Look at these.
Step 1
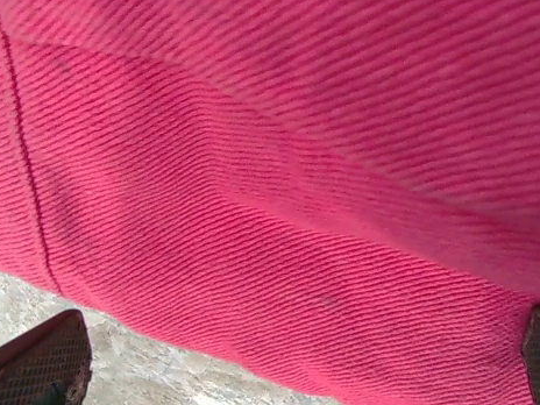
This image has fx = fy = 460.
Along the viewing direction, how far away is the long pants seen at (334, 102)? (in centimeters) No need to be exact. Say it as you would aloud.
seven centimetres
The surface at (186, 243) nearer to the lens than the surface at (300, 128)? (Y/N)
N
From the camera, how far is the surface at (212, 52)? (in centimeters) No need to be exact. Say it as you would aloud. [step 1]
eight centimetres
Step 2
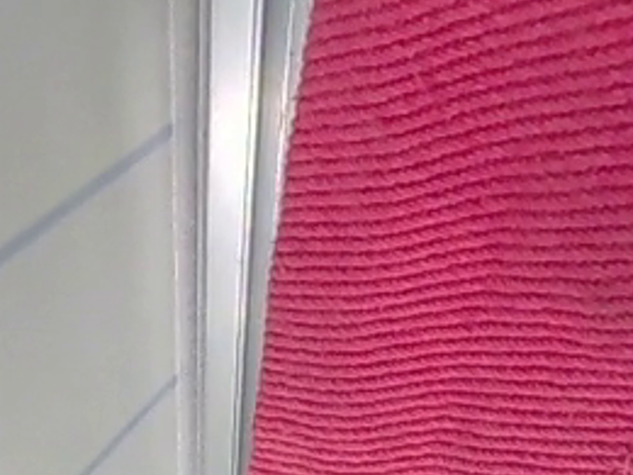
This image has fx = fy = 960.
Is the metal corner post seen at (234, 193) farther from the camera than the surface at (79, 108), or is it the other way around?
the metal corner post seen at (234, 193)
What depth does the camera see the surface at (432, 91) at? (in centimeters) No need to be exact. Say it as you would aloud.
seven centimetres
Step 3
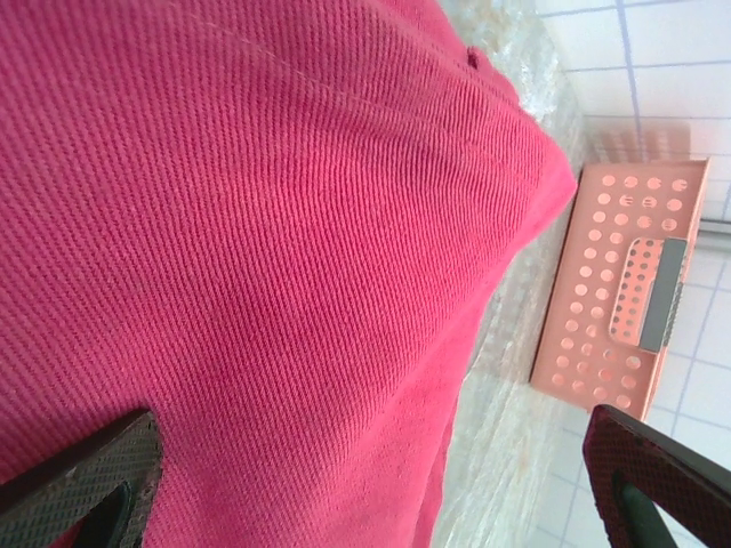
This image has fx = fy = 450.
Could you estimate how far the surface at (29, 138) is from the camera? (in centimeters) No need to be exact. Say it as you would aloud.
seven centimetres
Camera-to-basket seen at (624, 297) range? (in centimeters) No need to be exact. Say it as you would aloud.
thirty-two centimetres
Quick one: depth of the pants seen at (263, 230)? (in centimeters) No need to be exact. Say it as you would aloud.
nine centimetres
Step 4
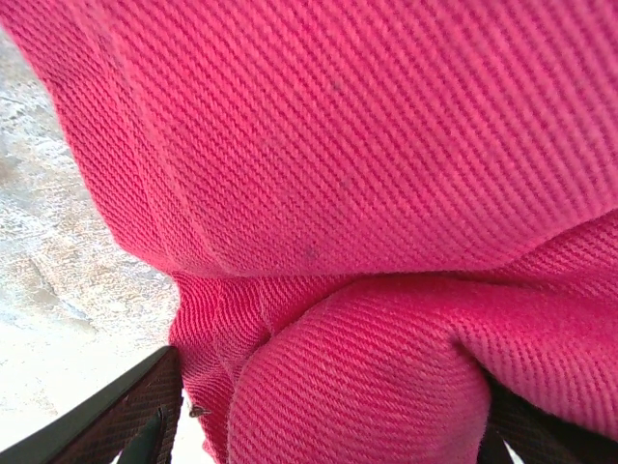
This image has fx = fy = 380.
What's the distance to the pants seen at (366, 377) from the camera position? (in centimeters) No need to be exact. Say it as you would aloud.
six centimetres
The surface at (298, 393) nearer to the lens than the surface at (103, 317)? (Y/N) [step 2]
Y
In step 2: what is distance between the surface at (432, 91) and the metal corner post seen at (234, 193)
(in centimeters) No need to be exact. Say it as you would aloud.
eleven centimetres
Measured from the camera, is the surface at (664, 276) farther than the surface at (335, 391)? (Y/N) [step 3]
Y
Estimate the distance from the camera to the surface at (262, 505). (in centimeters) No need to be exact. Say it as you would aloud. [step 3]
ten centimetres
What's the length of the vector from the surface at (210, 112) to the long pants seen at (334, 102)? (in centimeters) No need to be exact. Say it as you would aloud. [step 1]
three centimetres
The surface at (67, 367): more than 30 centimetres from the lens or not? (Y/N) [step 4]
N
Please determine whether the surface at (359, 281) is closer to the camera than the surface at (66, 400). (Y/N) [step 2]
Y
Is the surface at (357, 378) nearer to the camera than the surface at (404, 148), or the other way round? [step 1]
the surface at (404, 148)
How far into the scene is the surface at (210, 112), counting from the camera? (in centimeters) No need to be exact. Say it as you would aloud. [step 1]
nine centimetres
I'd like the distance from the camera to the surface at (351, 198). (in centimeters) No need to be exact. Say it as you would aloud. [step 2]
eight centimetres
